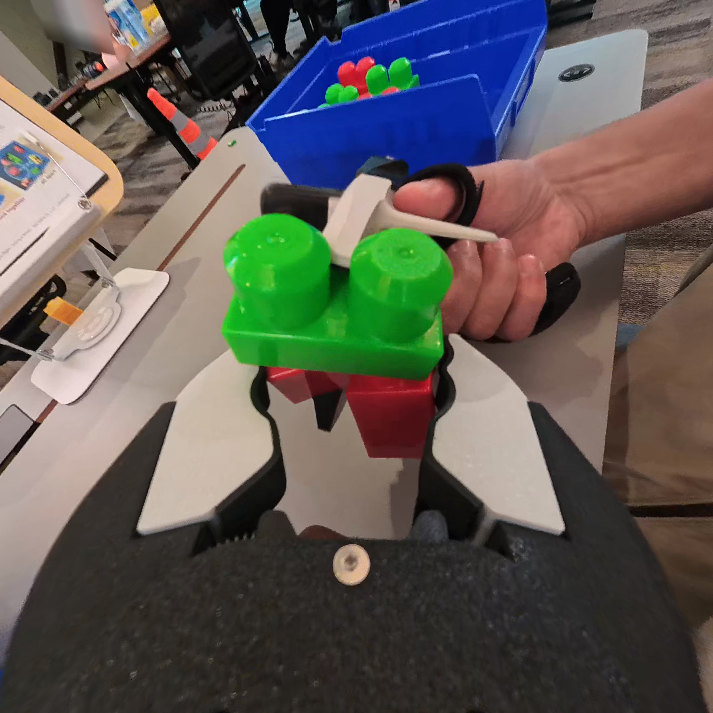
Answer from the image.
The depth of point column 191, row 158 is 2.50 metres.
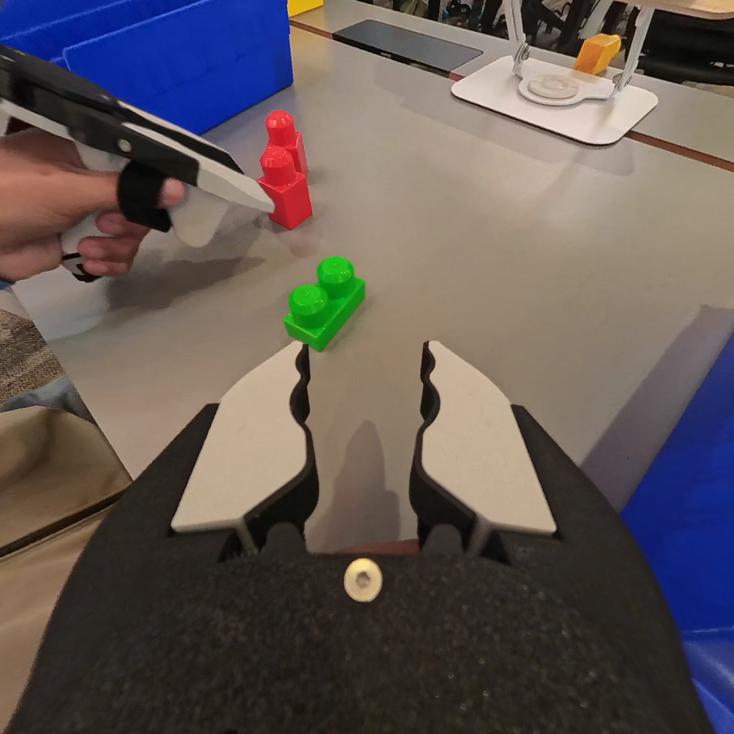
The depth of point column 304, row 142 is 0.37 metres.
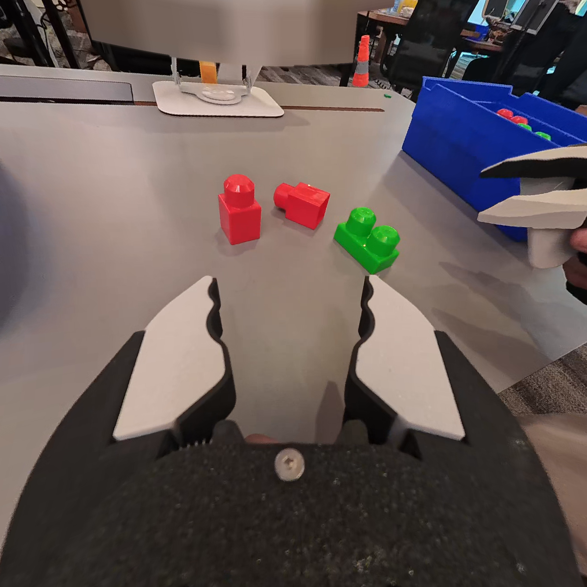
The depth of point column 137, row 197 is 0.27 metres.
